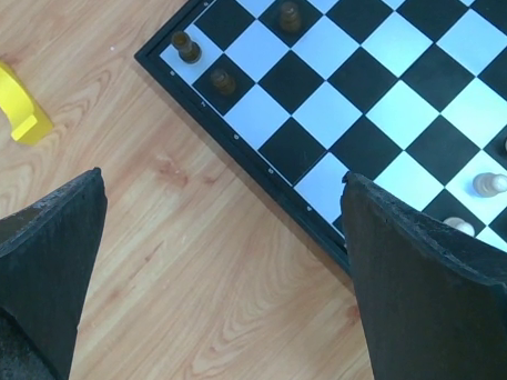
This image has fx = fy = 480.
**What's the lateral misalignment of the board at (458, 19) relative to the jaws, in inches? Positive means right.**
6.5

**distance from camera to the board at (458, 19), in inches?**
13.3

